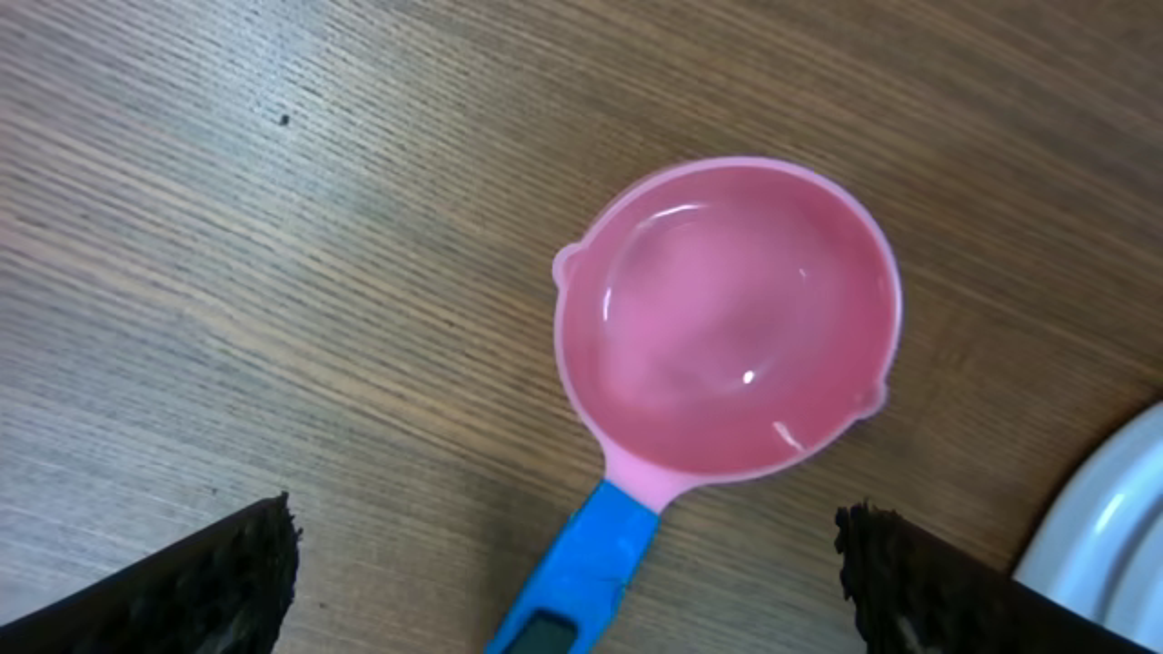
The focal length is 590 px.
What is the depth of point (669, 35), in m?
0.153
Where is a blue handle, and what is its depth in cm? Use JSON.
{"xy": [564, 611], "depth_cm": 15.1}
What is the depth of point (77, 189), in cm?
14.6
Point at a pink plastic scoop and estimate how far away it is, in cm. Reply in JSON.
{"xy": [729, 318], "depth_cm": 15.2}
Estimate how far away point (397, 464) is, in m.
0.161
